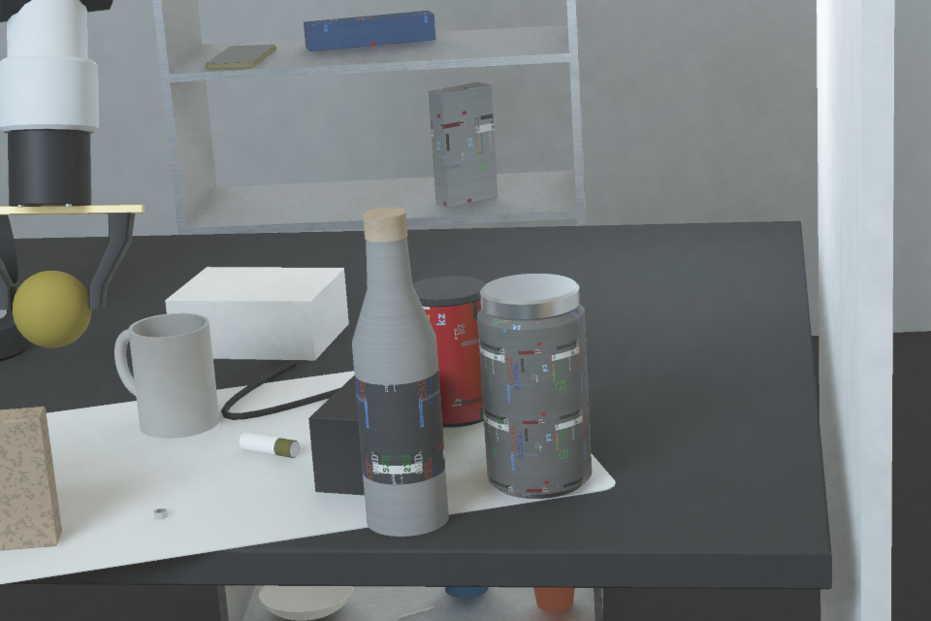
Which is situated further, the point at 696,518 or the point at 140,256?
the point at 140,256

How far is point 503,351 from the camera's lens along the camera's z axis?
54.33 inches

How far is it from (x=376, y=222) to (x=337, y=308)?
51.1 cm

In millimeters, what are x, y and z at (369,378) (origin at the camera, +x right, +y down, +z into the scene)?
(-67, 48, 1335)

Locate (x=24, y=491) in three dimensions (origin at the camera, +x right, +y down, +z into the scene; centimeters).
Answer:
(-31.7, 13.0, 137.1)

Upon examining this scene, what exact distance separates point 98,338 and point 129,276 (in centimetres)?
21.6

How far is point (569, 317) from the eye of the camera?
1.381 meters

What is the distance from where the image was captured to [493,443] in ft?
4.641

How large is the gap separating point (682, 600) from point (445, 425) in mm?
1686

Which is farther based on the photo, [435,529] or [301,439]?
[301,439]

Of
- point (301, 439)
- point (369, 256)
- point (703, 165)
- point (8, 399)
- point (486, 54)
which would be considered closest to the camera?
point (369, 256)

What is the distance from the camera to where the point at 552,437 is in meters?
1.394

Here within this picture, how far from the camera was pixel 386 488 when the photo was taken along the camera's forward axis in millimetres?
1356

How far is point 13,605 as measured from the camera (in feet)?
10.820

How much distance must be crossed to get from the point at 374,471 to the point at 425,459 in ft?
0.122

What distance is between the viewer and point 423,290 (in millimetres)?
1561

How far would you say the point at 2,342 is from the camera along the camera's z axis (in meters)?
1.803
